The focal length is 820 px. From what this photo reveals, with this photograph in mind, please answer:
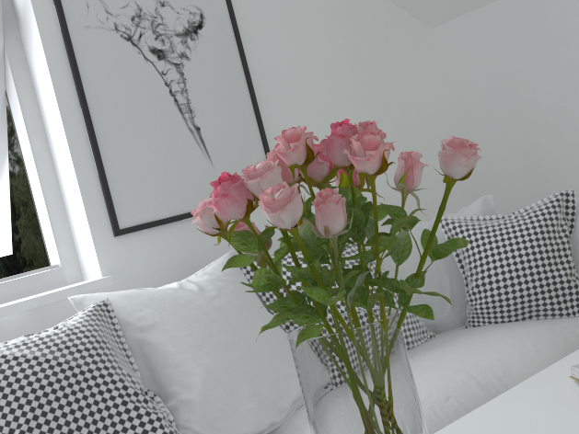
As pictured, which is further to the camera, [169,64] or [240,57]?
[240,57]

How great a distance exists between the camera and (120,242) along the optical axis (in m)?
2.67

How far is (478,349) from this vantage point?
2358 millimetres

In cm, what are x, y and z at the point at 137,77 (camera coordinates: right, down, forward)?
(-52, -48, 279)

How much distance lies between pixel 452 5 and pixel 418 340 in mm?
1716

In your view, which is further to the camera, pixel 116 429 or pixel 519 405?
pixel 116 429

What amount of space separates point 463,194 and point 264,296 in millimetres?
1626

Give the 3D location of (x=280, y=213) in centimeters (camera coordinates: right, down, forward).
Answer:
(-1, 0, 99)

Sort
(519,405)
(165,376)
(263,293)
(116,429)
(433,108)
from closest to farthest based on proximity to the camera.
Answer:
1. (519,405)
2. (116,429)
3. (165,376)
4. (263,293)
5. (433,108)

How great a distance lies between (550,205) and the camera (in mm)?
2693

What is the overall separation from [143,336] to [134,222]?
595 mm

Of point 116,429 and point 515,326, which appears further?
point 515,326

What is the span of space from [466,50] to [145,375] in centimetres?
228

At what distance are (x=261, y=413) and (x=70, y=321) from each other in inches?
22.1

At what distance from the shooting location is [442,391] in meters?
2.11

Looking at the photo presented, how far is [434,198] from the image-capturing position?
368 centimetres

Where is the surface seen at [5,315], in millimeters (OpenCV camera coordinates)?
(-816, 285, 2331)

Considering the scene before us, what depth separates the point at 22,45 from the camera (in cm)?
270

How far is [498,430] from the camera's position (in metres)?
1.49

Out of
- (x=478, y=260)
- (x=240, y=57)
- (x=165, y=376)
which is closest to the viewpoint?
(x=165, y=376)

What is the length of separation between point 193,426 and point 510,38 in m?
2.30

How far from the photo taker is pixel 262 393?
219 cm

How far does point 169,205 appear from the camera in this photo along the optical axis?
110 inches
